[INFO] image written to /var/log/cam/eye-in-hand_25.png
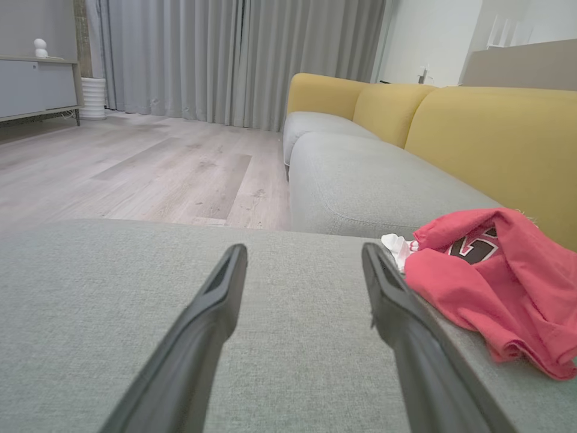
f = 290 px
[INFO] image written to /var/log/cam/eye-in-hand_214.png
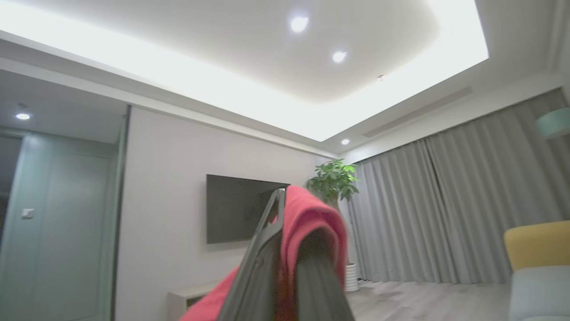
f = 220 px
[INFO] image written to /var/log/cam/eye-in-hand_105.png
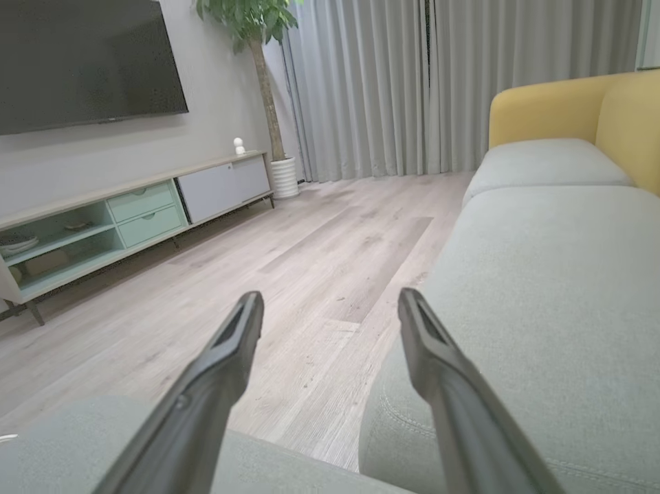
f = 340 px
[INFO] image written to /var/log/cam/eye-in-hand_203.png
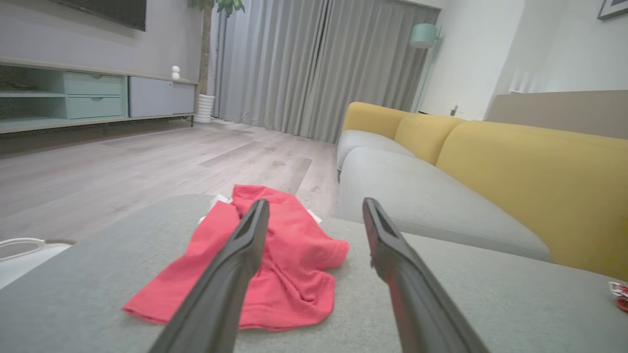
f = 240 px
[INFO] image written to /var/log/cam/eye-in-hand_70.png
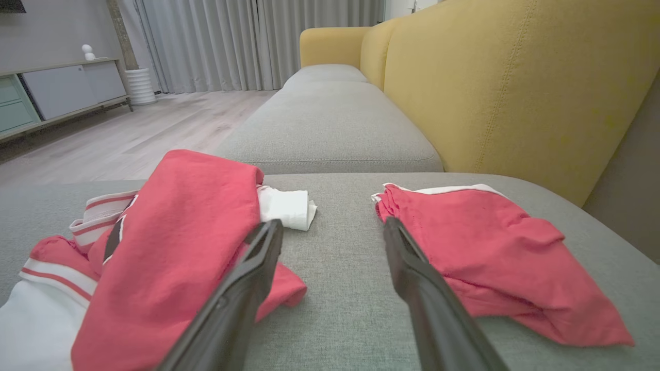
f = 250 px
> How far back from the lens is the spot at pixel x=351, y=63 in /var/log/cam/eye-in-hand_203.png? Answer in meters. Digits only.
3.30
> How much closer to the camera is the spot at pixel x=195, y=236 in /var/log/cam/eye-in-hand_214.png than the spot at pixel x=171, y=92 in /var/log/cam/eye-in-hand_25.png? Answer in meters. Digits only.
1.21
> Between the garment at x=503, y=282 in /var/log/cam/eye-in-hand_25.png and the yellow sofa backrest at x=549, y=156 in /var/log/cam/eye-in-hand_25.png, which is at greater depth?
yellow sofa backrest
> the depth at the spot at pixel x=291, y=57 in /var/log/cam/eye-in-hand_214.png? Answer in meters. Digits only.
2.18
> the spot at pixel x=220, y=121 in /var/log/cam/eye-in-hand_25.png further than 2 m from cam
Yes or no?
yes
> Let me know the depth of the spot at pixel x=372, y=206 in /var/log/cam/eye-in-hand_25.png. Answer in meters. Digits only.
0.63
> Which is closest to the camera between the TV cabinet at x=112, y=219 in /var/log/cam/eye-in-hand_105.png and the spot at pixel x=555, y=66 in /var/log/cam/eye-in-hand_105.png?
TV cabinet at x=112, y=219 in /var/log/cam/eye-in-hand_105.png
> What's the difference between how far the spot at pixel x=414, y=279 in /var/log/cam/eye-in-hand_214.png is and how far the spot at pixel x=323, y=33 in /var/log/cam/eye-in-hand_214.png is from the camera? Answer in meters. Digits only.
1.10
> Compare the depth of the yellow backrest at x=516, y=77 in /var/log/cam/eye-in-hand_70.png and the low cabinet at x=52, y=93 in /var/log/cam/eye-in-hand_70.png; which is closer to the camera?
yellow backrest
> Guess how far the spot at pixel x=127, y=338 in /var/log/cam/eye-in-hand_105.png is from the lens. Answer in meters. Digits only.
1.31
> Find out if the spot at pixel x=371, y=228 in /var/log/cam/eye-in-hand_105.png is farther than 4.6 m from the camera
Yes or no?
no
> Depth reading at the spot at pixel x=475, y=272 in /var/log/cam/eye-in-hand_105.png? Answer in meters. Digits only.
0.67
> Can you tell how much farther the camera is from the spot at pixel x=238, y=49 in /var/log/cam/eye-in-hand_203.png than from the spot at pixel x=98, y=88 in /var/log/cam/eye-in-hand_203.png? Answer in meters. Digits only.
1.83
